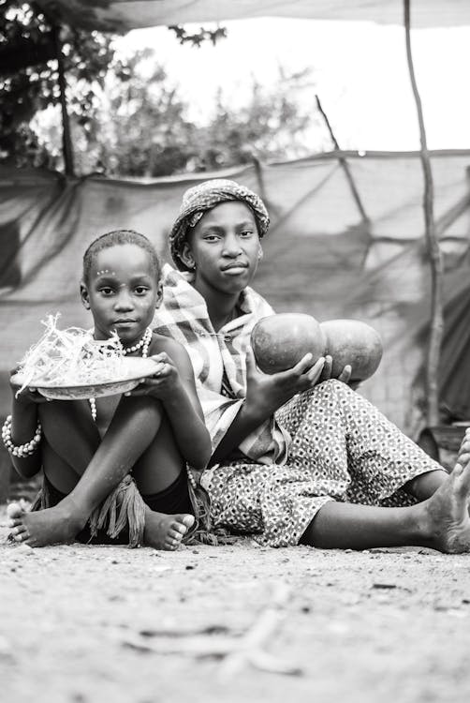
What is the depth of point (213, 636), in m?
1.70
